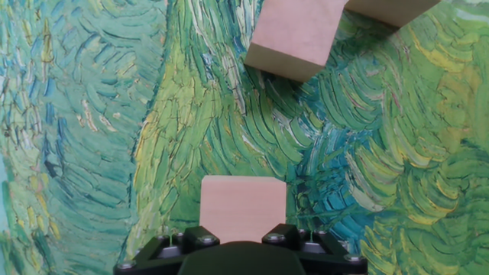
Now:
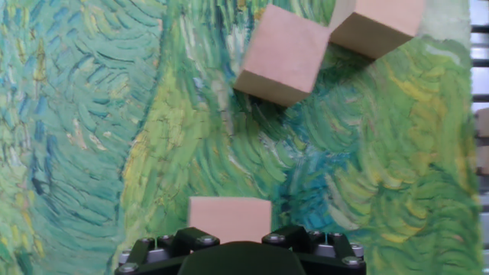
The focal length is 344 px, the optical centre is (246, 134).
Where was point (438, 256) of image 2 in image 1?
[472, 239]
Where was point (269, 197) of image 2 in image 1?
[284, 177]
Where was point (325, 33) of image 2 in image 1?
[341, 1]
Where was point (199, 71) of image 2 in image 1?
[208, 47]
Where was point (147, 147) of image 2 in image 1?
[158, 128]
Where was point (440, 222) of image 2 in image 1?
[474, 203]
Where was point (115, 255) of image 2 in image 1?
[129, 237]
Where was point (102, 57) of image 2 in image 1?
[107, 36]
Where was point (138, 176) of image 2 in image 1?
[150, 158]
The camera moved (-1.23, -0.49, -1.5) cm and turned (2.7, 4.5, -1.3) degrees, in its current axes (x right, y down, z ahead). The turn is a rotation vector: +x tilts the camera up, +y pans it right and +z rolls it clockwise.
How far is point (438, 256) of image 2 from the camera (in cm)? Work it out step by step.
Match in image 1: (472, 239)
Lens distortion: small
Corrected for the turn = (472, 239) rotated by (-2.7, -4.5, 1.3) degrees = (436, 256)
Shift in x = 436 − 438 = -2 px, too small to triangulate
Depth by eye ≈ 35.0 cm
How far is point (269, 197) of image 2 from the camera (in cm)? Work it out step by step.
Match in image 1: (284, 177)
Lens distortion: small
Corrected for the turn = (284, 177) rotated by (-2.7, -4.5, 1.3) degrees = (256, 194)
Shift in x = 256 − 269 = -13 px
Pixels from centre = 256 − 246 = 10 px
Depth = (focal length × move right − pixels from centre × move ahead) / shift = (344 × (-1.23) − 10 × (-1.5)) / (-13) = (-423.12 − (-15)) / (-13) = -408.12 / (-13) = 31.4 cm
